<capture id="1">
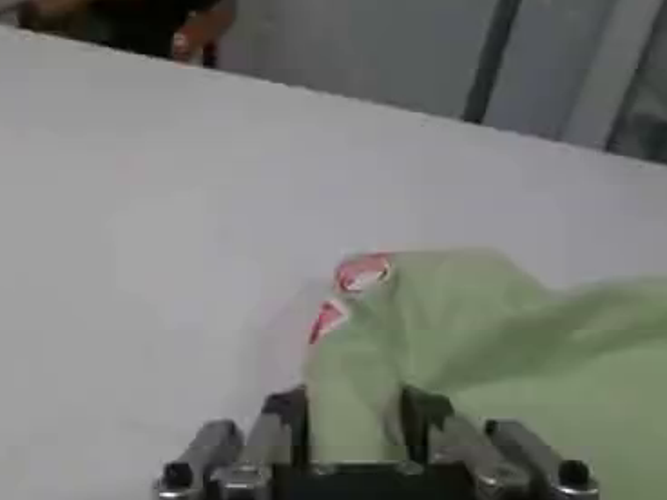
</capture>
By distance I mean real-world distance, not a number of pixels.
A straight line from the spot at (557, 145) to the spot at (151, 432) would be 50 centimeters long.
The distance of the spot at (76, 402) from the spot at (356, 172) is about 27 centimeters.
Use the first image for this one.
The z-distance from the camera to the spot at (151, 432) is 20 centimeters.
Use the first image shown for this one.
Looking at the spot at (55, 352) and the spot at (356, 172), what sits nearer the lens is the spot at (55, 352).
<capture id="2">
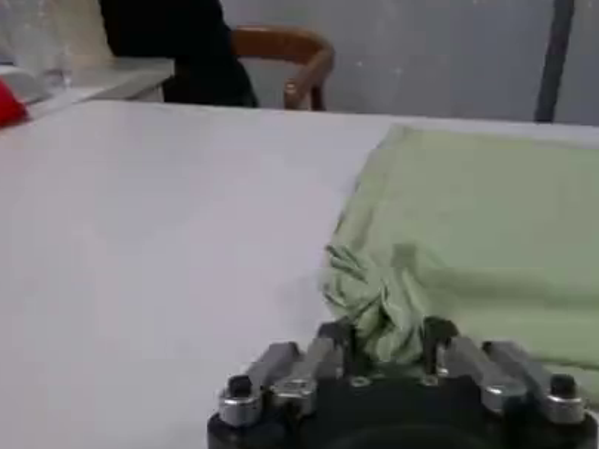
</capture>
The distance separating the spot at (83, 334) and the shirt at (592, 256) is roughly 27 centimeters.
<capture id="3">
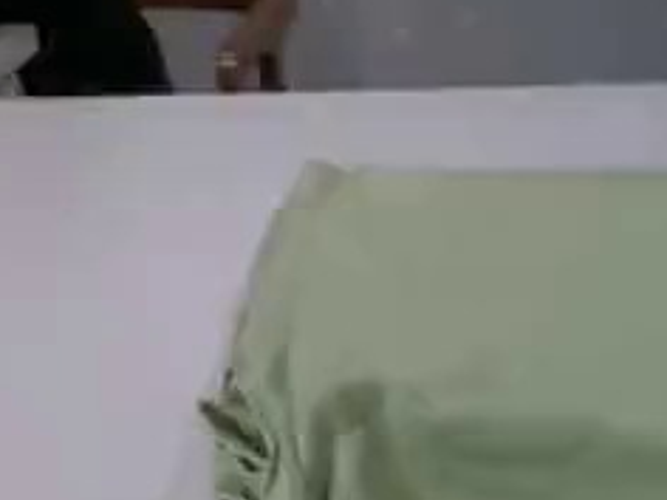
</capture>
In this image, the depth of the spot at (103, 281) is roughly 41 centimeters.
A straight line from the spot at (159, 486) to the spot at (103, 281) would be 15 centimeters long.
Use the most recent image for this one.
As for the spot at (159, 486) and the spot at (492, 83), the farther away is the spot at (492, 83).
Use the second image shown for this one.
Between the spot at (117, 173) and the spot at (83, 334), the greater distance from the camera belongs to the spot at (117, 173).
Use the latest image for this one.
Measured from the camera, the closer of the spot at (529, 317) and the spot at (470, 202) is the spot at (529, 317).
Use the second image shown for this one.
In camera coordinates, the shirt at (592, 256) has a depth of 26 centimeters.
